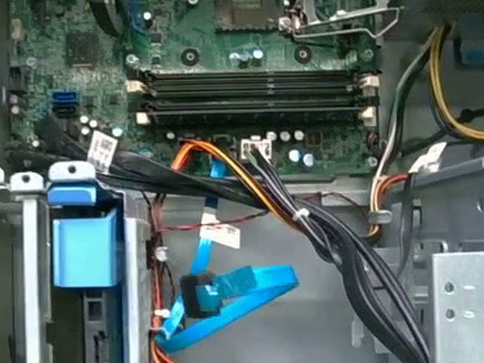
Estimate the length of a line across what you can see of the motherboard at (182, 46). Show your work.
True size: about 24.2 cm
Edges: (10, 46), (376, 46)
Size in the image = 376 - 10 = 366 px
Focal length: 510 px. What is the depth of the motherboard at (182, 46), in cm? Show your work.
Depth = focal length * true size / size in the image = 510 * 24.2 / 366 = 33.7 cm
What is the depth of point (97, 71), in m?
0.336
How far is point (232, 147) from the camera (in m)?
0.322
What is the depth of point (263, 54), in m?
0.338
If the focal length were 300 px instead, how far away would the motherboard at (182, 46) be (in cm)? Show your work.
Depth = focal length * true size / size in the image = 300 * 24.2 / 366 = 19.8 cm
